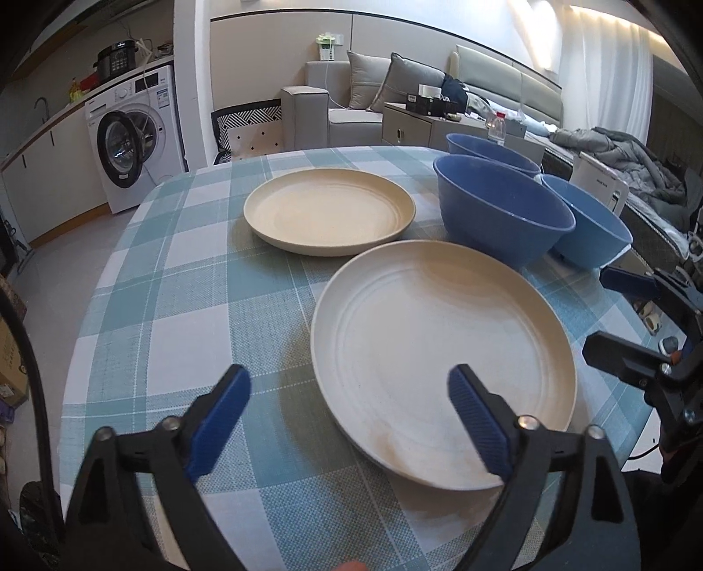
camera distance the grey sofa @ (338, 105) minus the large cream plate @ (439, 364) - 1.429 metres
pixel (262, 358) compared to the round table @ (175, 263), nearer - pixel (262, 358)
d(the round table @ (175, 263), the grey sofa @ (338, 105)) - 1.888 metres
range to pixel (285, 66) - 1.389 metres
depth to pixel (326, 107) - 1.112 metres
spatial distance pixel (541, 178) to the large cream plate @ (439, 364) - 0.306 metres
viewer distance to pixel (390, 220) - 0.305 metres
